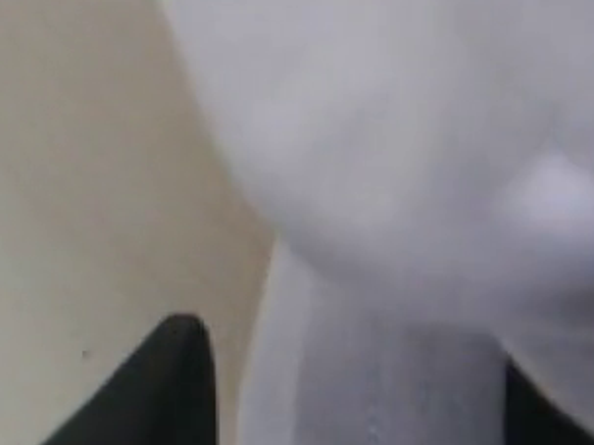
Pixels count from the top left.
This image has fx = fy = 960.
point x=293, y=432 range from camera ... 15.5 cm.
point x=95, y=379 ↔ point x=293, y=432 distance ... 3.5 cm.
point x=177, y=34 depth (from camera) ... 15.8 cm.
nearer of point x=118, y=302 and point x=155, y=369 ... Point x=155, y=369.
